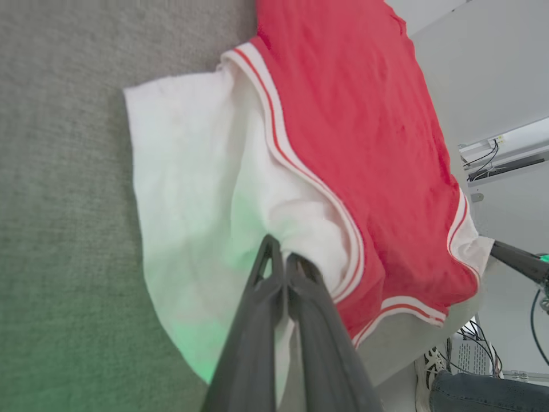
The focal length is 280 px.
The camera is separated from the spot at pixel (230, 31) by 14 cm.
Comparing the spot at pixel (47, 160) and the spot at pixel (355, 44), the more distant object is the spot at pixel (355, 44).
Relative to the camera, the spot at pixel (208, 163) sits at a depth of 11 cm.
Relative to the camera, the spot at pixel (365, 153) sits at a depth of 20 cm.
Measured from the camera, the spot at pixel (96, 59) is 10 cm away.
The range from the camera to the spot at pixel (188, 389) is 11 cm.
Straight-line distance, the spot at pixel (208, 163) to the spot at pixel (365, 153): 13 cm.
